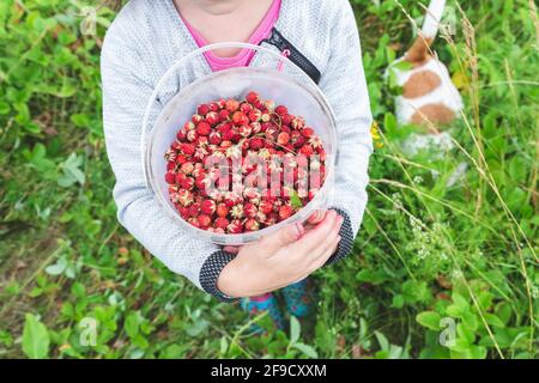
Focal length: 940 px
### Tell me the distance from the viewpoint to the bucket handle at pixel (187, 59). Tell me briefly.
That's 91.3 cm.

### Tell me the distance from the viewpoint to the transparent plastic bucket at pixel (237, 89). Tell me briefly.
That's 95.1 cm.

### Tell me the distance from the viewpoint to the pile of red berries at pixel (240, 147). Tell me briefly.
That's 89.9 cm.

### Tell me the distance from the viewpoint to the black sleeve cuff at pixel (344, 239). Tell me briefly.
That's 96.4 cm.

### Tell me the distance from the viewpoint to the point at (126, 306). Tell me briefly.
That's 124.1 cm.

